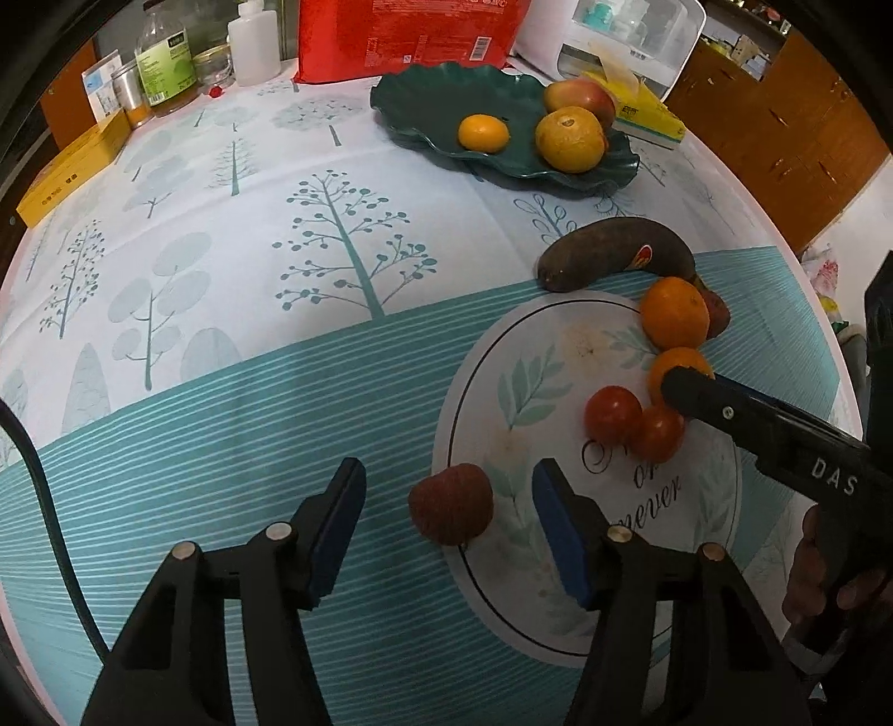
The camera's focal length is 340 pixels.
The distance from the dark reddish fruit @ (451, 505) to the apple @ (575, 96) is 12.9 inches.
